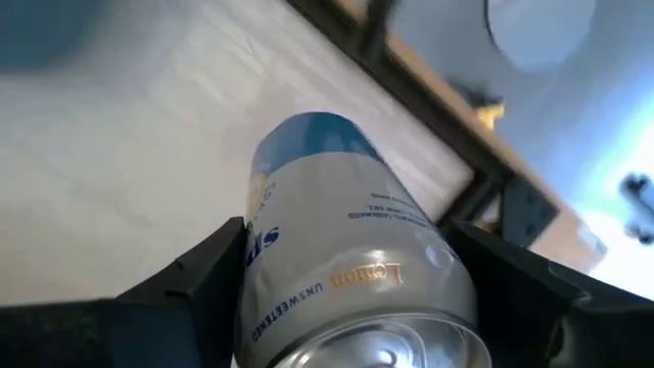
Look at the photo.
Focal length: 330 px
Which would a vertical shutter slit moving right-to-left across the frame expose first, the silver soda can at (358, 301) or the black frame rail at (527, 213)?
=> the black frame rail
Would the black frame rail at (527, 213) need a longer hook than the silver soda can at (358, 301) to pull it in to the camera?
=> yes
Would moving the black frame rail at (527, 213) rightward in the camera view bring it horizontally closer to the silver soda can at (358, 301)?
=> no
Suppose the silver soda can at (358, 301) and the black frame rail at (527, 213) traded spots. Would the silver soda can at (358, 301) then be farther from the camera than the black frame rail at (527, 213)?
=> yes
